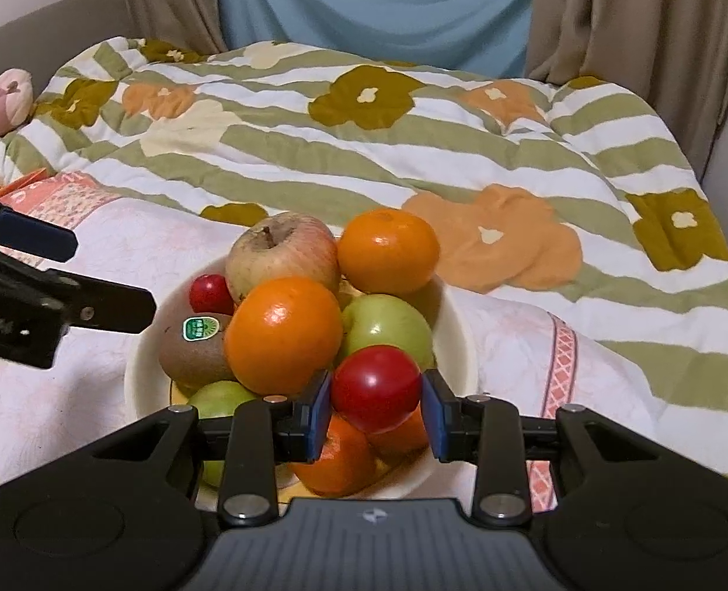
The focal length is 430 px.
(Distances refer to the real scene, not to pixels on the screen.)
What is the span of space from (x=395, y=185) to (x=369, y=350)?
58.9cm

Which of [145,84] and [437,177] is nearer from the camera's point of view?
[437,177]

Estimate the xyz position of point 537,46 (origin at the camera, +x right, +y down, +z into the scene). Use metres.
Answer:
(0.480, -0.688, 0.998)

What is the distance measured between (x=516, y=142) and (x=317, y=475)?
28.30 inches

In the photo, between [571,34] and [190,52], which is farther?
[190,52]

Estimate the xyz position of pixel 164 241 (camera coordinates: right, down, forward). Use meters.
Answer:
(-0.175, -0.046, 0.351)

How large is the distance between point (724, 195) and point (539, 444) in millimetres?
1251

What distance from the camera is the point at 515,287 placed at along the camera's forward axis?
22.04 inches

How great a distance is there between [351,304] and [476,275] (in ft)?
1.23

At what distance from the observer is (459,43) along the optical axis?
1.22 meters

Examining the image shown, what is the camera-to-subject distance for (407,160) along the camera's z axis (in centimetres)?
73.8

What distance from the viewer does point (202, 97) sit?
97.1 centimetres

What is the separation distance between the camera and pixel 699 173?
3.220ft

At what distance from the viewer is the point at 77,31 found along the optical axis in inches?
42.09

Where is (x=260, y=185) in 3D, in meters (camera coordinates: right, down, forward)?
(-0.183, -0.193, 0.735)

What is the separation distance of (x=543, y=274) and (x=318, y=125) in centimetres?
55.3

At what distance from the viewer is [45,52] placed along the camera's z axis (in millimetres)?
974

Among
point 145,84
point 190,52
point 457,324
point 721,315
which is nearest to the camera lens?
point 457,324

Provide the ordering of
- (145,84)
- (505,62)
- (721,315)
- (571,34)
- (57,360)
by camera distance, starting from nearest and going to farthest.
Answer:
(57,360)
(721,315)
(571,34)
(145,84)
(505,62)

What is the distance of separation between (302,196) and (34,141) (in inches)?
30.74

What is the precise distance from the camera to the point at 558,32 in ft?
2.96

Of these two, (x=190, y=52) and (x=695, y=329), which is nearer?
(x=695, y=329)

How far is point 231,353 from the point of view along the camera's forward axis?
200 mm
